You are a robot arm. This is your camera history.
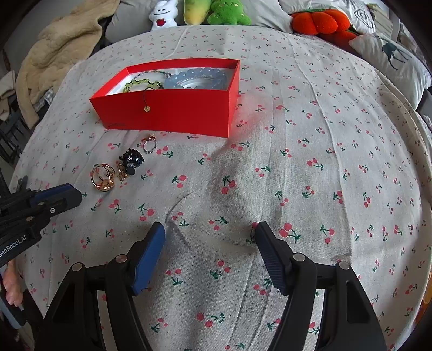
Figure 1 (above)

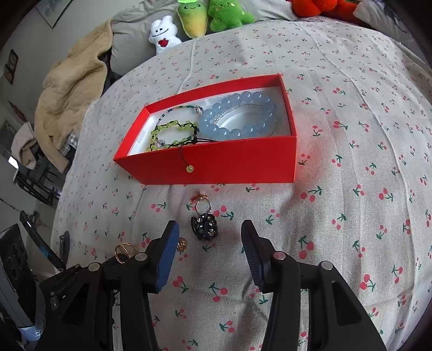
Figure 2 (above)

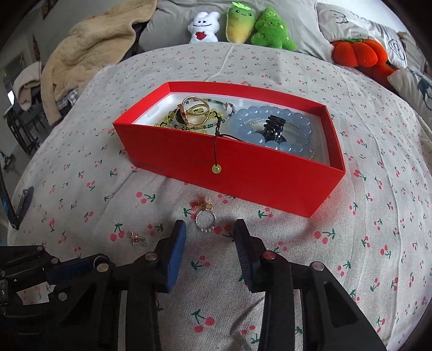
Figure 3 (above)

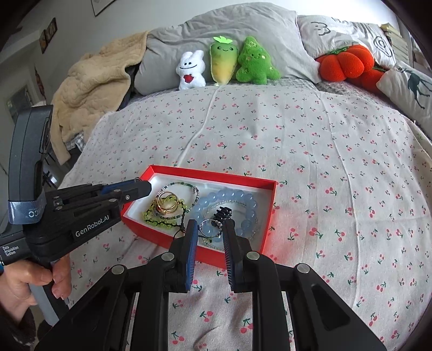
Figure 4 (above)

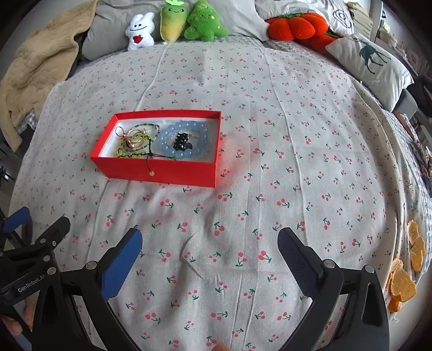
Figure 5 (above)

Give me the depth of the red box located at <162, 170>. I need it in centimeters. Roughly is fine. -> It's about 20 cm away.
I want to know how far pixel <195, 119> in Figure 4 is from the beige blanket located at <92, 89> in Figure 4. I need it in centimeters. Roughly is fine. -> I'd say 84 cm.
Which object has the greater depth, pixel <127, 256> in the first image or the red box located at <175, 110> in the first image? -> That's the red box located at <175, 110> in the first image.
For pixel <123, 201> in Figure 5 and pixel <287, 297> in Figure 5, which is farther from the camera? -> Pixel <123, 201> in Figure 5 is the farther one.
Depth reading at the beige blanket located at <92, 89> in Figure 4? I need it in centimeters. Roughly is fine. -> Its depth is about 69 cm.
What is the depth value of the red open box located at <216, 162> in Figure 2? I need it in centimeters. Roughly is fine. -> 13 cm, roughly.
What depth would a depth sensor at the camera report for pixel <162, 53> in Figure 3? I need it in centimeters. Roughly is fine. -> The depth is 37 cm.
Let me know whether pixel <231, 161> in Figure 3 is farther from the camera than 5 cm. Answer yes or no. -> yes
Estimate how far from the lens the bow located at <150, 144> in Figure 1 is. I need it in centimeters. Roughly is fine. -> 17 cm, roughly.
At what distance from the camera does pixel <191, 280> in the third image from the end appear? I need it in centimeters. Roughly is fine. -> About 10 cm from the camera.
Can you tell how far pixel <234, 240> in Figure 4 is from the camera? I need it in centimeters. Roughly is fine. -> Estimated at 9 cm.
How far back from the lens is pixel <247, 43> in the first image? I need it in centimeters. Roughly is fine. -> It's about 29 cm away.
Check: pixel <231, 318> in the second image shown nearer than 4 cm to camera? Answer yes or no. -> no
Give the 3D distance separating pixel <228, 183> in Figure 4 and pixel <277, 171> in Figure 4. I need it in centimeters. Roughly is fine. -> I'd say 10 cm.
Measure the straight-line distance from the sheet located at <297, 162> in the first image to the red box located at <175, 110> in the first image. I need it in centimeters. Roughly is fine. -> Straight line: 13 cm.
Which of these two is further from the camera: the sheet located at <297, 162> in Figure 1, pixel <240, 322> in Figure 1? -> Farther: the sheet located at <297, 162> in Figure 1
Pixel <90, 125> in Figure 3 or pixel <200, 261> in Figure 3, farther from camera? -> Pixel <90, 125> in Figure 3 is more distant.
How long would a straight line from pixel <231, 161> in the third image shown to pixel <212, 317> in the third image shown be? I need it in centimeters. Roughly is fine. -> Estimated: 10 cm.
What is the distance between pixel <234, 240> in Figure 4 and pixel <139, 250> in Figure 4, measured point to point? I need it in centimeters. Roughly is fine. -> They're about 17 cm apart.
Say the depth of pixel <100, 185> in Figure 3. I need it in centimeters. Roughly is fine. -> Approximately 15 cm.
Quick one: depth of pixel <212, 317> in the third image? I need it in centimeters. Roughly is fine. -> Pixel <212, 317> in the third image sits about 8 cm away.
